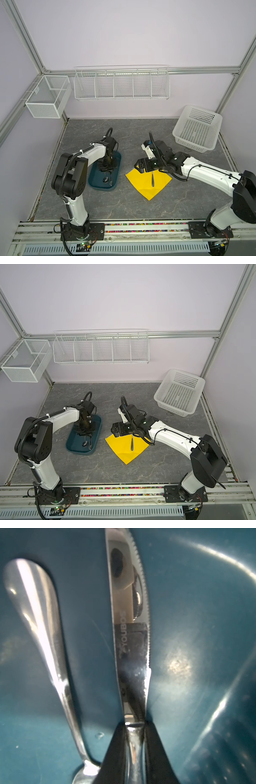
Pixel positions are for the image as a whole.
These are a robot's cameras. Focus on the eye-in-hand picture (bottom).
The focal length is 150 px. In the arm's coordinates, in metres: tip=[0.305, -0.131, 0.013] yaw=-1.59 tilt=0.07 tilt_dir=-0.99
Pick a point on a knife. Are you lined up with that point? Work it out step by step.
Knife: pixel (130, 642)
Going straight down, the gripper lands at: (130, 730)
Gap right in the image ~ 0.000 m
Gap up in the image ~ 0.058 m
Image right, in the arm's axes = (cos(yaw), sin(yaw)) = (cos(-1.59), sin(-1.59)) = (-0.019, -1.000)
Image up, in the arm's axes = (-sin(yaw), cos(yaw)) = (1.000, -0.019)
Move = gap right * image right + gap up * image up = 0.000 * (-0.019, -1.000) + 0.058 * (1.000, -0.019) = (0.058, -0.001) m
New position = tip + move = (0.305, -0.131) + (0.058, -0.001) = (0.363, -0.132) m
Distance to move = sqrt(0.058**2 + (-0.001)**2) = 0.058 m
Lined up (within 0.02 m)? 0.058 >= 0.02, so no
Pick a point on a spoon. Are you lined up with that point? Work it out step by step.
Spoon: pixel (42, 634)
Going straight down, the gripper lands at: (130, 730)
Gap right in the image ~ -0.038 m
Gap up in the image ~ 0.062 m
Image right, in the arm's axes = (cos(yaw), sin(yaw)) = (cos(-1.59), sin(-1.59)) = (-0.019, -1.000)
Image up, in the arm's axes = (-sin(yaw), cos(yaw)) = (1.000, -0.019)
Move = gap right * image right + gap up * image up = -0.038 * (-0.019, -1.000) + 0.062 * (1.000, -0.019) = (0.063, 0.037) m
New position = tip + move = (0.305, -0.131) + (0.063, 0.037) = (0.368, -0.094) m
Distance to move = sqrt(0.063**2 + 0.037**2) = 0.073 m
Lined up (within 0.02 m)? 0.073 >= 0.02, so no
